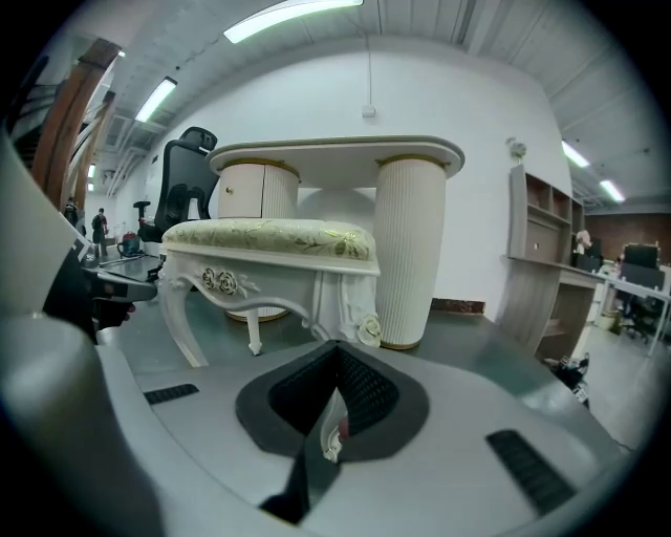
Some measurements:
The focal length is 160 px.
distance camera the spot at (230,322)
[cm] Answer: ~64.4 centimetres.
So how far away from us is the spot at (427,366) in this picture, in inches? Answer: ~2.8 inches.
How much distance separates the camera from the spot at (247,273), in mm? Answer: ~175 millimetres.
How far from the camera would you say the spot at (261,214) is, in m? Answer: ~0.611 metres.
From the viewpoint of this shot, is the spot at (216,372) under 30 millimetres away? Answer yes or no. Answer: No.
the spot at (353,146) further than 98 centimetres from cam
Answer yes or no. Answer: No.
